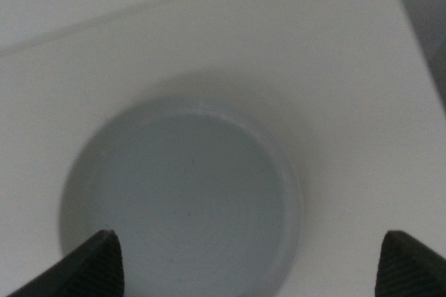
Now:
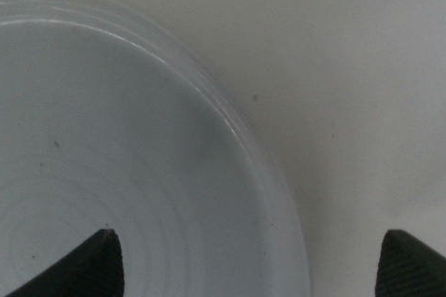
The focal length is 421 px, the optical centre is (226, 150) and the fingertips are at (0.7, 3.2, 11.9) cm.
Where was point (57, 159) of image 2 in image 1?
[192, 168]
